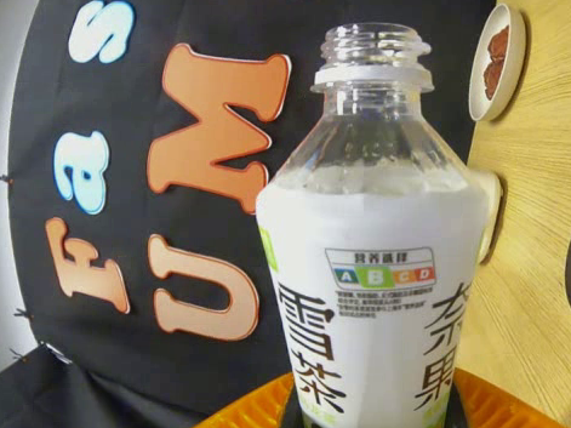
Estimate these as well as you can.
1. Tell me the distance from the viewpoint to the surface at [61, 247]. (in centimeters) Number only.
105.1
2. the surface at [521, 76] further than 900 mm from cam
no
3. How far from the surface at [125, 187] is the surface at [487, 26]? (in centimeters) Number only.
85.1
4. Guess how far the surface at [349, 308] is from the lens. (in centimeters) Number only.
8.3
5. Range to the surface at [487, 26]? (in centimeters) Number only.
53.6
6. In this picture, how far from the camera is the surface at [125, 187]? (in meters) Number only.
0.897
